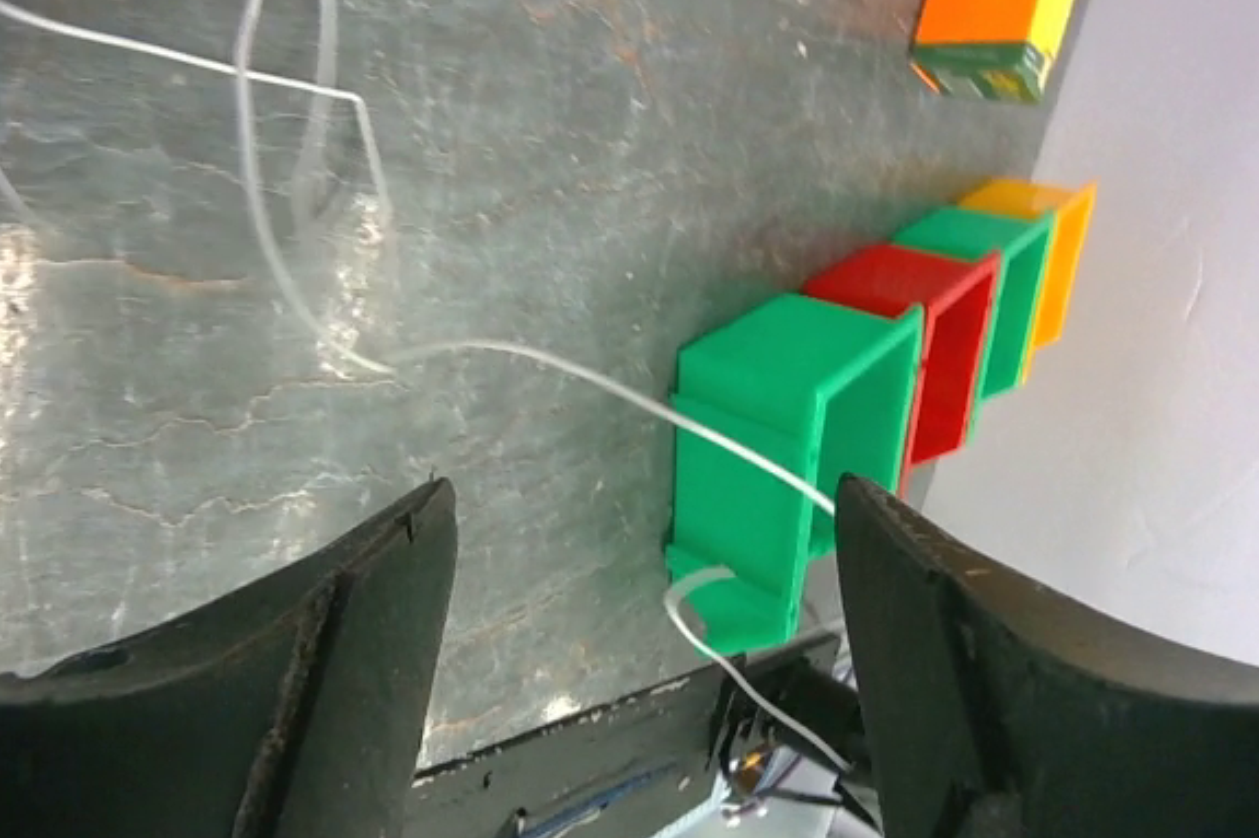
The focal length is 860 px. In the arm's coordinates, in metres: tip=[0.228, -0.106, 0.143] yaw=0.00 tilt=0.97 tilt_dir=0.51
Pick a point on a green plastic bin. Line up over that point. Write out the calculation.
Green plastic bin: pixel (804, 379)
Going straight down, the gripper lands at: (228, 320)
Offset right in the picture ≈ 0.204 m
Offset up in the picture ≈ -0.076 m
Picture right, in the arm's axes = (cos(yaw), sin(yaw)) = (cos(0.00), sin(0.00)) = (1.000, 0.000)
Picture up, in the arm's axes = (-sin(yaw), cos(yaw)) = (0.000, 1.000)
Move = offset right * picture right + offset up * picture up = 0.204 * (1.000, 0.000) + (-0.076) * (0.000, 1.000) = (0.204, -0.076) m
New position = tip + move = (0.228, -0.106) + (0.204, -0.076) = (0.432, -0.182) m
Length of the move = sqrt(0.204^2 + (-0.076)^2) = 0.218 m
Lined up to begin with (within 0.02 m)? 0.218 >= 0.02, so no
